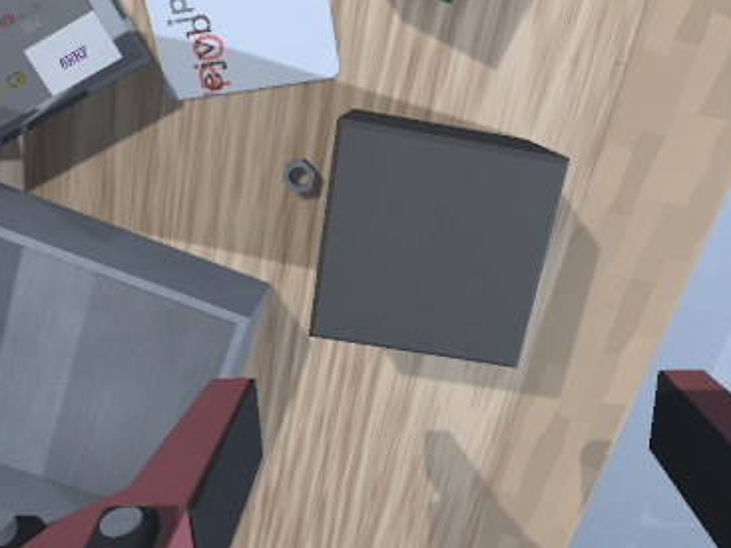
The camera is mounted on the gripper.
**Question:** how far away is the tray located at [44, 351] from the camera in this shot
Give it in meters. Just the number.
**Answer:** 0.220

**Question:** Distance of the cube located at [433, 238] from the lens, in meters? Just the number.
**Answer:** 0.146

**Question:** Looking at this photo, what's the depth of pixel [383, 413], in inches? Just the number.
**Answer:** 8.8

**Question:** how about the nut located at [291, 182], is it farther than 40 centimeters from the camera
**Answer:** No.

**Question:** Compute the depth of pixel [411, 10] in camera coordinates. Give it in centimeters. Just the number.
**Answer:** 18.2

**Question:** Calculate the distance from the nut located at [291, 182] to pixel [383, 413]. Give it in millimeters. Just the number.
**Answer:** 91

